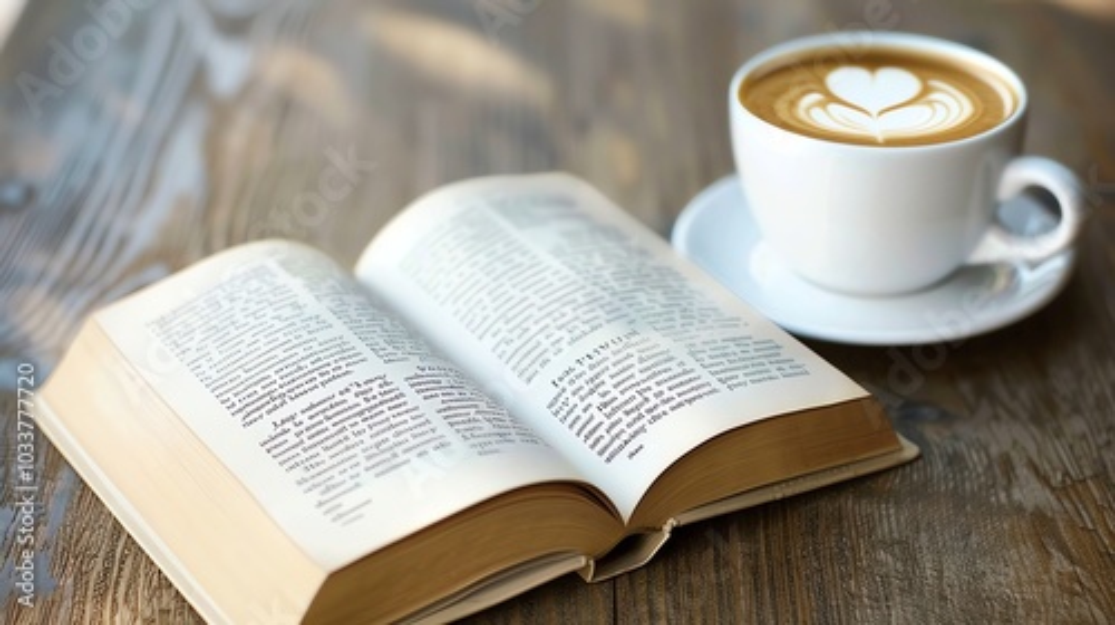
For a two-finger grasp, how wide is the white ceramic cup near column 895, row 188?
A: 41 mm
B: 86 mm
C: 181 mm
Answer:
B
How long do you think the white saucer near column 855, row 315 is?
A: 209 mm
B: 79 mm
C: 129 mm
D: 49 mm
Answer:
C
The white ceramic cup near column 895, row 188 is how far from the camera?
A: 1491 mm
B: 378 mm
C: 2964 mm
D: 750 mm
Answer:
D
